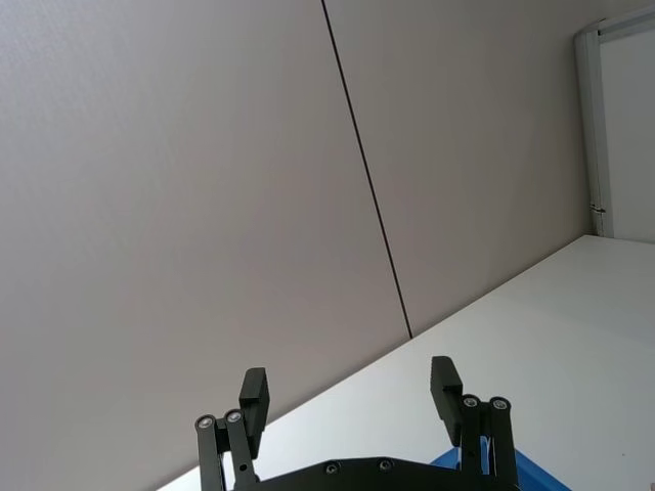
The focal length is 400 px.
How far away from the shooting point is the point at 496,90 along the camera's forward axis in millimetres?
622

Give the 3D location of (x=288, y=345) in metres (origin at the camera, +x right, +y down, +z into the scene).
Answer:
(-0.055, 0.139, 0.533)

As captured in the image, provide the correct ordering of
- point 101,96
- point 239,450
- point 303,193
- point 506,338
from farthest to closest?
point 506,338
point 303,193
point 101,96
point 239,450

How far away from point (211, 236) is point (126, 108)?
15.9 centimetres

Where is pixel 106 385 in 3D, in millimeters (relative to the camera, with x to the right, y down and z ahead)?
(-244, 159, 438)

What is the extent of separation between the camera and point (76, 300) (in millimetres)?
413

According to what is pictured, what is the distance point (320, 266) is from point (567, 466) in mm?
333

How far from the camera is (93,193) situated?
0.41 meters

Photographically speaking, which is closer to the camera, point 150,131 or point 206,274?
point 150,131

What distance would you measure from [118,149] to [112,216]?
6.9 cm

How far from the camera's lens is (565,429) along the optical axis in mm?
394

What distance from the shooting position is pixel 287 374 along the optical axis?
538mm

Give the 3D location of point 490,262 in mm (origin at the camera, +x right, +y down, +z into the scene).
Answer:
(272, 38, 679)

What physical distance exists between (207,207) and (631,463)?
0.48 metres

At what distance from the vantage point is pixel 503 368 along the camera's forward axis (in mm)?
497

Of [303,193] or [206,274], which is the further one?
[303,193]

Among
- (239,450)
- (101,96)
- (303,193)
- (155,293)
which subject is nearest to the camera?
(239,450)

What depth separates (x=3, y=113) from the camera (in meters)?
0.36

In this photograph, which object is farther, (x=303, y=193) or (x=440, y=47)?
(x=440, y=47)

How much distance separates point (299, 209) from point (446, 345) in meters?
0.28

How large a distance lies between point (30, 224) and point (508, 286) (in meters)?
0.66

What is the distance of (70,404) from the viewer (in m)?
0.42

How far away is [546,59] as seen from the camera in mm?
654
